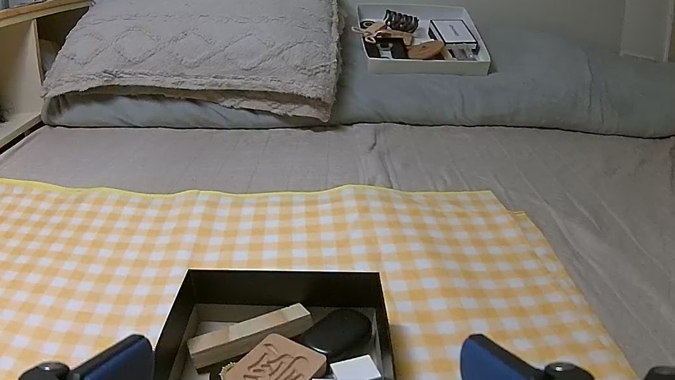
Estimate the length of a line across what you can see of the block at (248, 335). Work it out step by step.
Actual size ≈ 12.3 cm
Endpoints: (190, 356), (310, 315)
Size in the image = √((310 - 190)² + (356 - 315)²) = 127 px
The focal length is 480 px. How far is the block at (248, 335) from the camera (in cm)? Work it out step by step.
Depth = focal length · actual size / size in the image = 480 · 12.3 / 127 = 46.5 cm
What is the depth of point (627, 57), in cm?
120.4
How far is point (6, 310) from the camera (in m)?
0.485
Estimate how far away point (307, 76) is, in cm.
100.0
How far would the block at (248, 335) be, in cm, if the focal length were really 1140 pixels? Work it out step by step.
Depth = focal length · actual size / size in the image = 1140 · 12.3 / 127 = 110.4 cm
